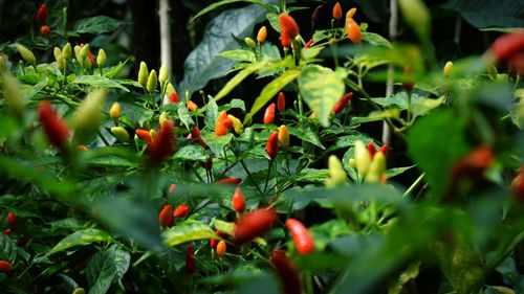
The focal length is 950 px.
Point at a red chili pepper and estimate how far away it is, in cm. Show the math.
Location: (52, 125)
Edges: (41, 102), (64, 148)
Apparent span = √((64 − 41)² + (148 − 102)²) = 51 px
Real span ≈ 2.8 cm
Depth = focal length × real span ÷ apparent span = 950 × 2.8 ÷ 51 = 52.2 cm
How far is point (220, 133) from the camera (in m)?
0.777
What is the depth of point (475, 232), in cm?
47.6
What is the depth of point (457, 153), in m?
0.500
